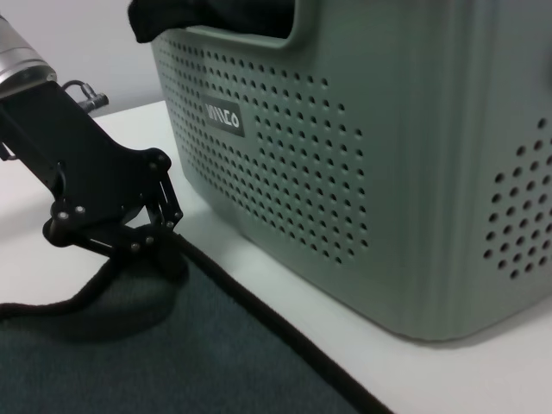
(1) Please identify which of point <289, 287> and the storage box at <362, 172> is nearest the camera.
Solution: storage box at <362, 172>
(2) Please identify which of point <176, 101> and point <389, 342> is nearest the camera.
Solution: point <389, 342>
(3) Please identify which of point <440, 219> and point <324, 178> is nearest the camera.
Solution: point <440, 219>
